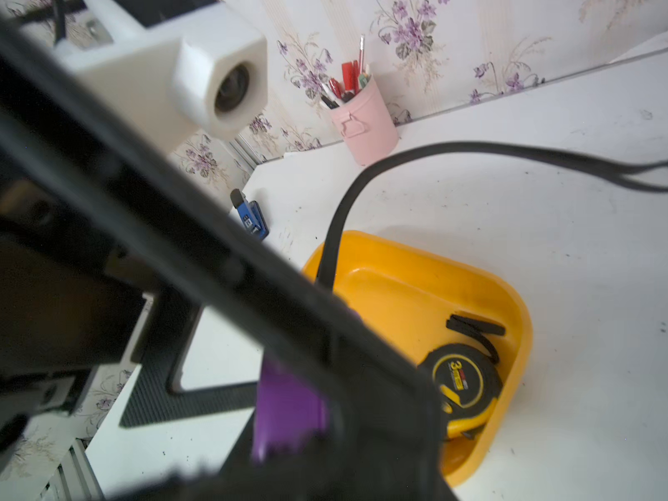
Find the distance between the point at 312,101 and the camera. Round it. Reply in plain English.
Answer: Maybe 62 cm.
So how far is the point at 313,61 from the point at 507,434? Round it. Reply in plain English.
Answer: Just about 60 cm.
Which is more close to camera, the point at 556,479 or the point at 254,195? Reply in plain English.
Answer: Should be the point at 556,479.
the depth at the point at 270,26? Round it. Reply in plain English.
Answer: Approximately 52 cm.
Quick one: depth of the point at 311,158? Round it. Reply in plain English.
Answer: 65 cm.
